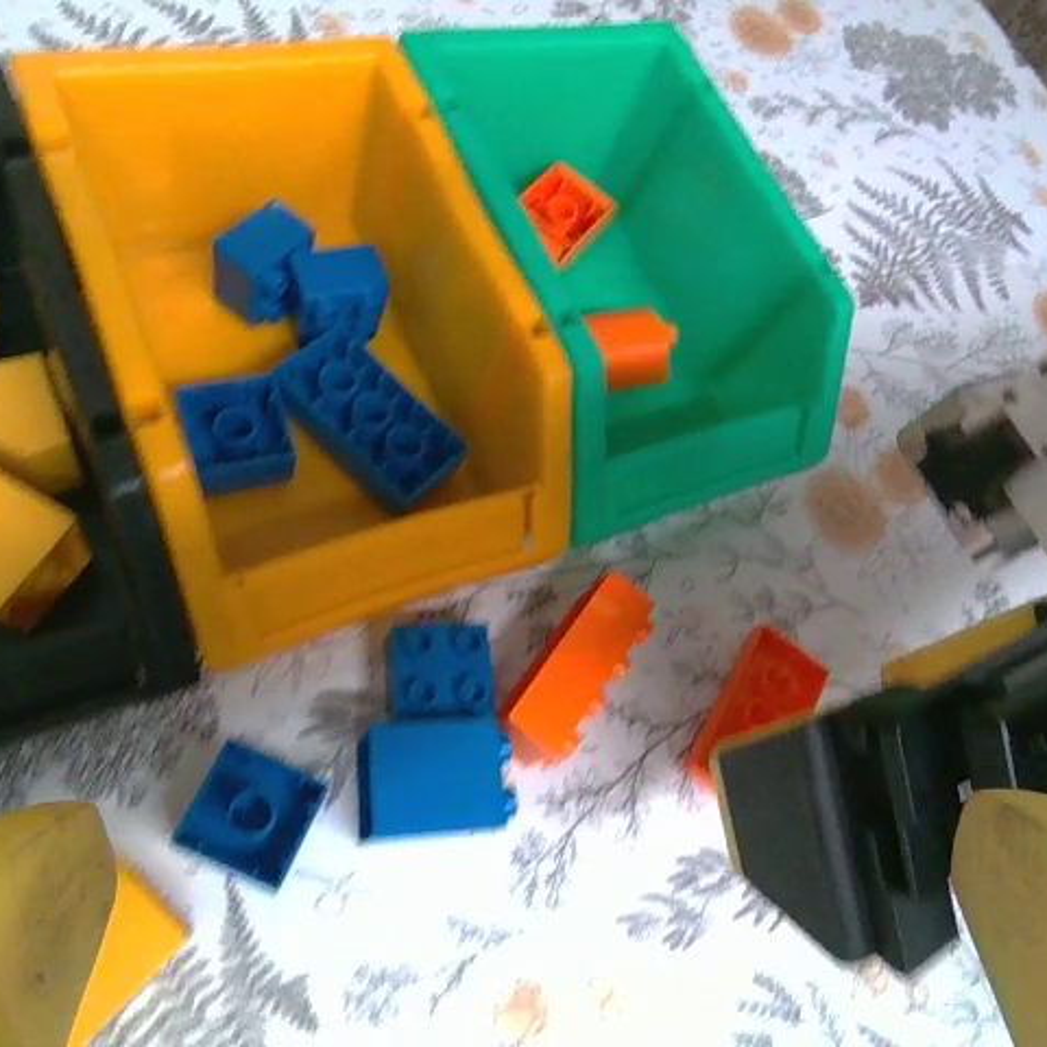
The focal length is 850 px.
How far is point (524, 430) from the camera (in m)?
0.268
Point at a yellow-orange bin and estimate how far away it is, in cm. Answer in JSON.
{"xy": [162, 147], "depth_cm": 27.4}
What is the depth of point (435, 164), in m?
0.271
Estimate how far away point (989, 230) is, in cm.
47.8
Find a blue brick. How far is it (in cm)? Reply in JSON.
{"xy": [254, 808], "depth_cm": 23.6}
